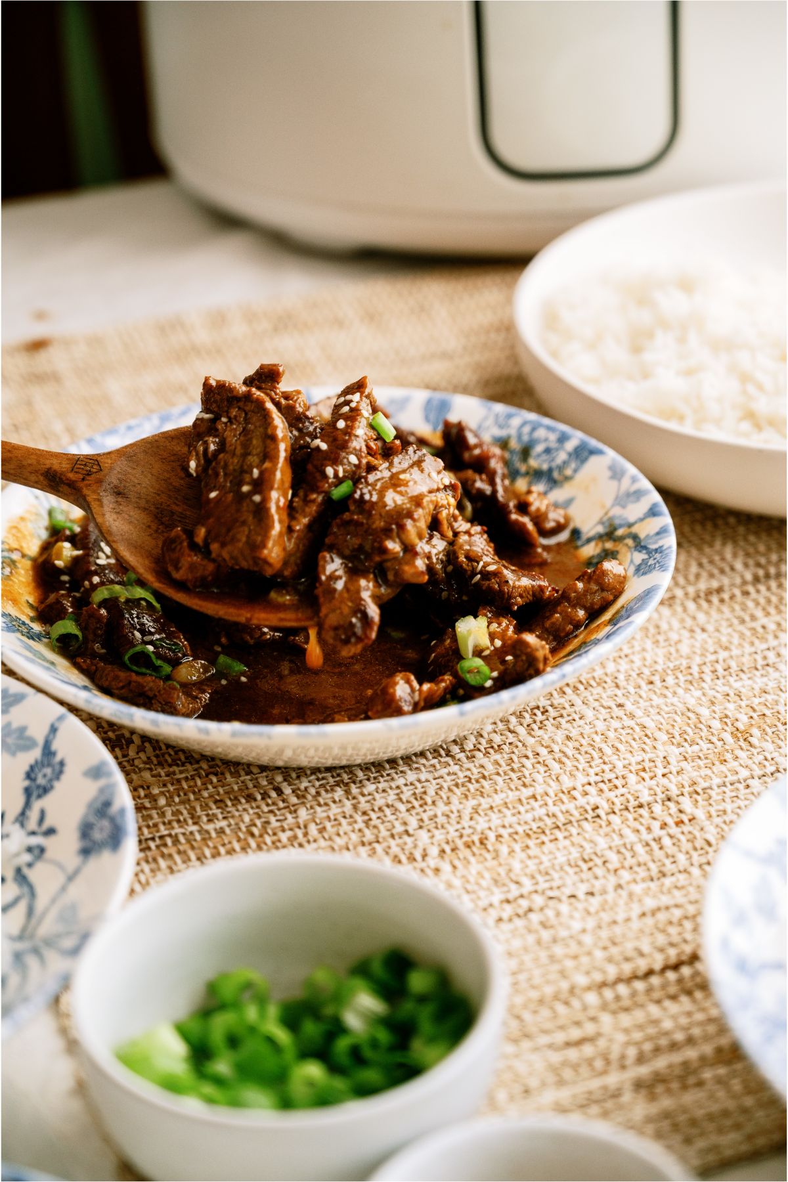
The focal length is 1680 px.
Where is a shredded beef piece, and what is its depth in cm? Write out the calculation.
Pixel: (381, 544)
Edge pixels: (326, 648), (428, 454)
Size in pixels = sqrt((428 - 326)^2 + (648 - 454)^2) = 219 px
Real size: about 5.6 cm
Distance = focal length * real size / size in pixels = 1680 * 5.6 / 219 = 43.0 cm
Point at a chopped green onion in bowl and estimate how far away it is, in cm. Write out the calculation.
Pixel: (307, 1037)
Edge pixels: (127, 1065), (470, 1008)
Size in pixels = sqrt((470 - 127)^2 + (1065 - 1008)^2) = 348 px
Real size: about 7.0 cm
Distance = focal length * real size / size in pixels = 1680 * 7.0 / 348 = 33.8 cm
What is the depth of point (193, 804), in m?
0.427
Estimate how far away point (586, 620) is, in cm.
44.7
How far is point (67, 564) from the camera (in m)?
0.481
